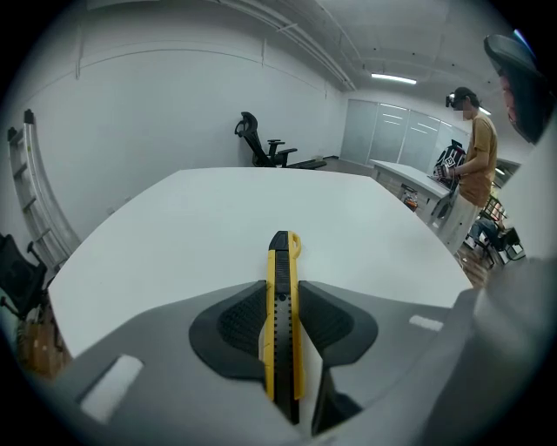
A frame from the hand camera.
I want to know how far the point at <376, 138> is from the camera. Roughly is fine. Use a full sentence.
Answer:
The camera depth at the point at <376, 138> is 513 cm.
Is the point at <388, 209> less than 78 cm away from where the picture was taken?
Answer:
yes
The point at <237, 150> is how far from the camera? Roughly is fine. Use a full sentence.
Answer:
The camera depth at the point at <237, 150> is 277 cm.
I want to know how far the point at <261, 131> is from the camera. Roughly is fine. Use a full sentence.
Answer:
From the viewpoint of this photo, the point at <261, 131> is 302 cm away.
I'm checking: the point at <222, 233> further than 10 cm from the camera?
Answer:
yes
